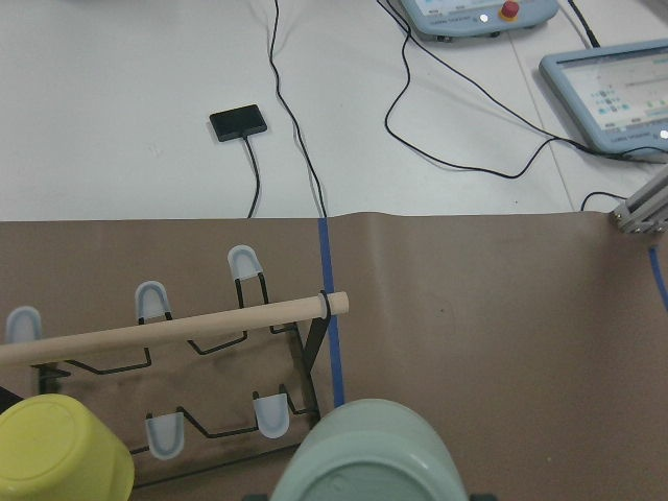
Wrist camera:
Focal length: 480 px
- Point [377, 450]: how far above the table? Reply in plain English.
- It's 28.1 cm up.
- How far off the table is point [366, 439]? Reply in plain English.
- Its height is 27.9 cm.
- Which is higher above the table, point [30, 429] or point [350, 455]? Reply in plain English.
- Point [350, 455] is higher.
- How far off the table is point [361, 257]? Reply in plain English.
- It's 0.0 cm up.
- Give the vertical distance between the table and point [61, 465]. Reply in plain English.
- Its height is 16.9 cm.
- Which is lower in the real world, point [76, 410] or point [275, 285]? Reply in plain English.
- Point [275, 285] is lower.
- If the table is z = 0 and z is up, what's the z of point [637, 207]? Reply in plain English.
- It's 3.8 cm up.
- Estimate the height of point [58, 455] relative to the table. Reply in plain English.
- It's 16.8 cm up.
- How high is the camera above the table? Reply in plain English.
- The camera is at 46.5 cm.
